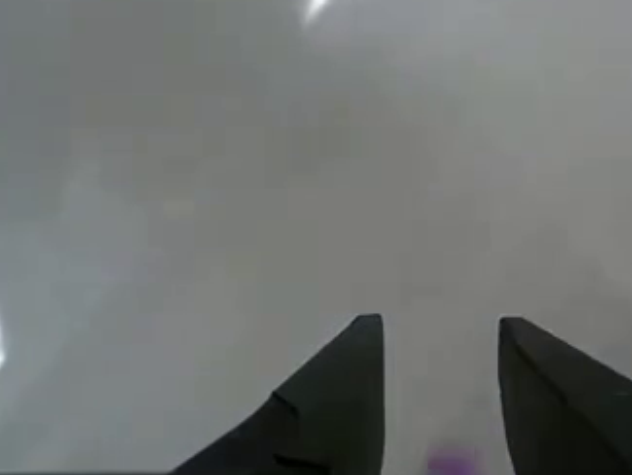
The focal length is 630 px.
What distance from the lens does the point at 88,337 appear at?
16.4 cm

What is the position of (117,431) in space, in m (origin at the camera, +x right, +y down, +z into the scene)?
(-0.052, 0.052, 0.176)

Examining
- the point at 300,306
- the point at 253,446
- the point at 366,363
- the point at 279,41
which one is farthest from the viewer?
the point at 300,306

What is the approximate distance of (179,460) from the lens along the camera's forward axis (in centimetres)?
18.4

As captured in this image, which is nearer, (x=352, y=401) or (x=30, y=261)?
(x=352, y=401)

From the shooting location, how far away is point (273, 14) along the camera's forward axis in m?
0.144

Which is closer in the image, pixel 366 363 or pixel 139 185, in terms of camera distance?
pixel 366 363

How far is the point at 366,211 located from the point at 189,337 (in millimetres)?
57

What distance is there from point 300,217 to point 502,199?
5.8cm

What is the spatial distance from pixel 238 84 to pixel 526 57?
0.075 metres

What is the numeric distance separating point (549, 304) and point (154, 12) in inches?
5.45

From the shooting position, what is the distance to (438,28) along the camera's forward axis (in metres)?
0.152

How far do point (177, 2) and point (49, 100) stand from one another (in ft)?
0.113

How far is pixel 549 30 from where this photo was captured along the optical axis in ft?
0.519

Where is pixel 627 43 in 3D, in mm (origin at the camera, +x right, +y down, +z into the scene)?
(86, -53, 164)

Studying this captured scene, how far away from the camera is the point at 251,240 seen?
0.535ft

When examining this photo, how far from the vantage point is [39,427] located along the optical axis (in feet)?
0.559

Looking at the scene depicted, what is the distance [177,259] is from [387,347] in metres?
0.066

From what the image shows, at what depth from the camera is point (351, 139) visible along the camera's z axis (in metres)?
0.158

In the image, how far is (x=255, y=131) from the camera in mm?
153

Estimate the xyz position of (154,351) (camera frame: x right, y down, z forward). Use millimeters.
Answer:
(-41, 30, 169)

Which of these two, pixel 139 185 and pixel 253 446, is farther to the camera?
pixel 139 185

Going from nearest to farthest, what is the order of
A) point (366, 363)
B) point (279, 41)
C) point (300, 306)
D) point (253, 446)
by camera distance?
point (253, 446), point (366, 363), point (279, 41), point (300, 306)
